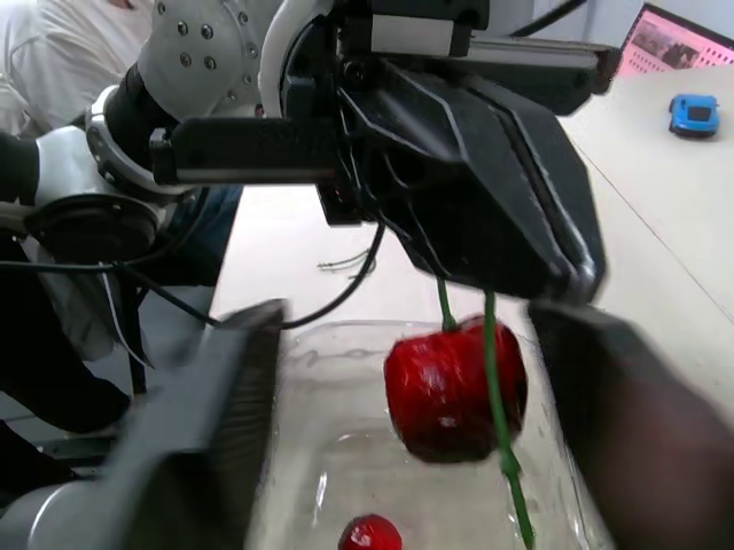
the surface at [479, 205] z-depth (m) ... 0.063
distance camera to the surface at [631, 233] (m) ... 0.400
depth reading for the green stem at [493, 384] (m) ... 0.080
measured depth of the surface at [340, 455] (m) ... 0.276
the surface at [345, 395] observed depth (m) ... 0.305
the surface at [114, 110] vs the surface at [454, 30] closest ... surface at [454, 30]
